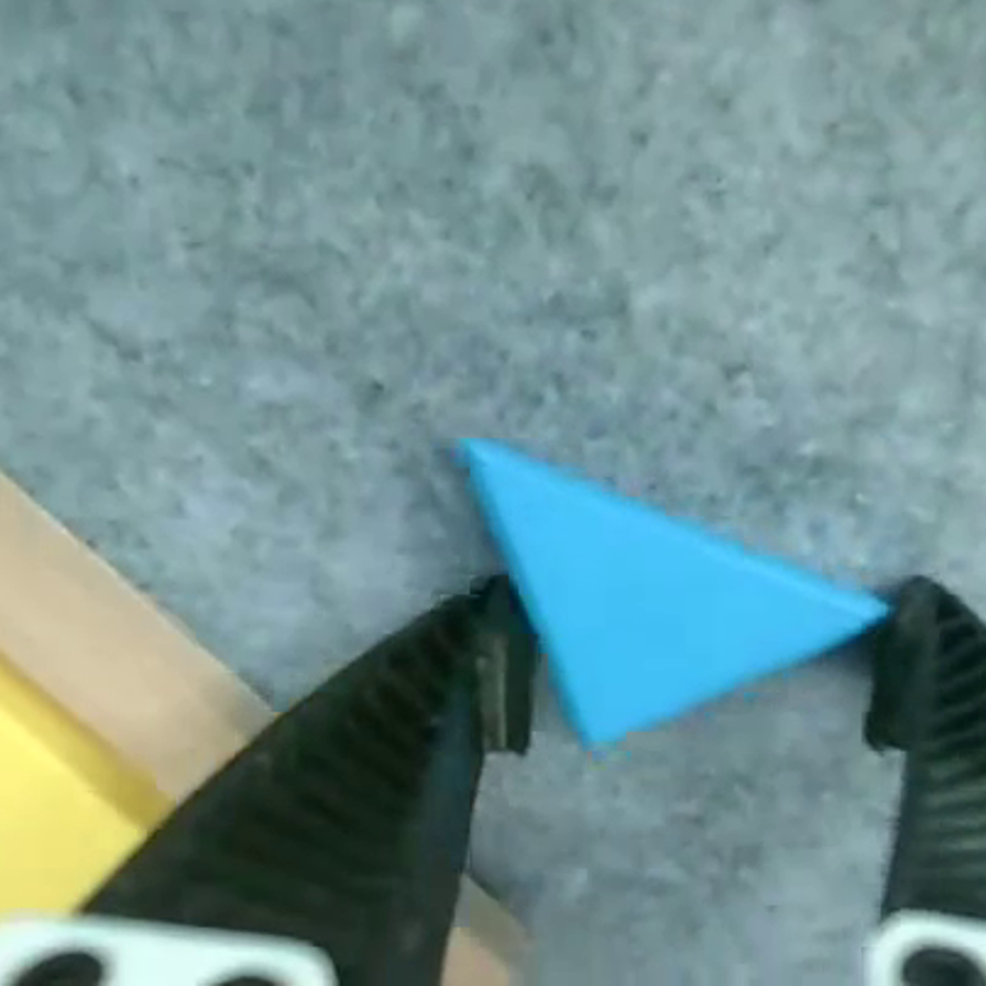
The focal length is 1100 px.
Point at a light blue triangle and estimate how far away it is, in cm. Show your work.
Position in the image: (654, 617)
Endpoints: (587, 743), (676, 521)
Span in the image = √((676 − 587)² + (743 − 521)²) = 239 px
True span ≈ 2.4 cm
Depth = focal length × true span / span in the image = 1100 × 2.4 / 239 = 11.0 cm
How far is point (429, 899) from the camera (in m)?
0.085
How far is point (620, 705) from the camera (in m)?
0.109
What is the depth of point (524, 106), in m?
0.110
